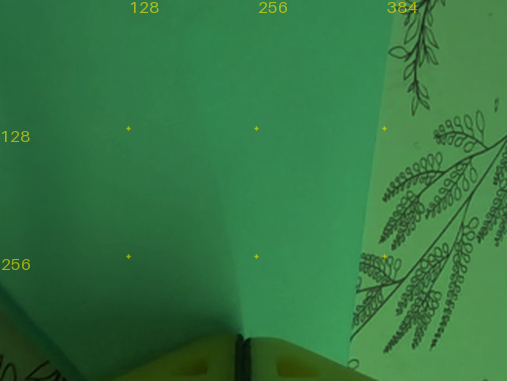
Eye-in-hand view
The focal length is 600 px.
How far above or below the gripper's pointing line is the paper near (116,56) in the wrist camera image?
You need 4.8cm up.
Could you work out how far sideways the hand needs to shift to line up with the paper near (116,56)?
That's 1.7cm to the left.
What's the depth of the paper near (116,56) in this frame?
Roughly 8.1cm from the viewpoint.
